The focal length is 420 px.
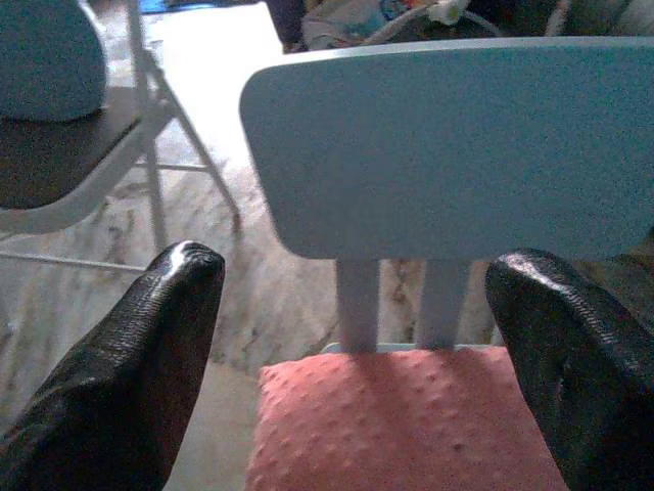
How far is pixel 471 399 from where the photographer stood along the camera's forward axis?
40.5 centimetres

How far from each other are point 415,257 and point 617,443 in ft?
1.114

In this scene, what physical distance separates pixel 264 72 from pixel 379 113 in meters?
0.091

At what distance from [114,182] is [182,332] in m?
0.665

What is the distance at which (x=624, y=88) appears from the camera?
0.300 metres

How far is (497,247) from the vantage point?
0.386m

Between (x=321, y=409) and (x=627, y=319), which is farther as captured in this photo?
(x=321, y=409)

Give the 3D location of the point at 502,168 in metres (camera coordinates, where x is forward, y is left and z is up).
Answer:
(0.339, -0.140, 0.063)

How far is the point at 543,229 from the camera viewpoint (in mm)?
372

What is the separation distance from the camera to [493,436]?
0.381 metres

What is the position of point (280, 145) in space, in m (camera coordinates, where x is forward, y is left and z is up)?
(0.338, 0.041, 0.081)

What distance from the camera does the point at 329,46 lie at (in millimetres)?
1230

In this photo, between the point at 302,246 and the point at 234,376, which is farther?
the point at 234,376

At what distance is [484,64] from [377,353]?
0.307m

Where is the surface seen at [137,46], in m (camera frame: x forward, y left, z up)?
(0.652, 0.304, 0.314)

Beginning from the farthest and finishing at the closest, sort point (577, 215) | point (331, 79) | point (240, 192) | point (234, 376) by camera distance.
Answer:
point (240, 192) > point (234, 376) > point (577, 215) > point (331, 79)

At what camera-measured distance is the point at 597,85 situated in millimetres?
300

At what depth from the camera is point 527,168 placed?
0.338 m

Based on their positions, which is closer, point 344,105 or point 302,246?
point 344,105

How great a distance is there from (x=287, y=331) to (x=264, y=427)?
0.456 m

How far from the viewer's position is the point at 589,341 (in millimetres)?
66

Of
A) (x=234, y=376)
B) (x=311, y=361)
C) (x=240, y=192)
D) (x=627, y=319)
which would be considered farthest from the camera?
(x=240, y=192)

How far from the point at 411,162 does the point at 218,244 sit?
2.465 ft
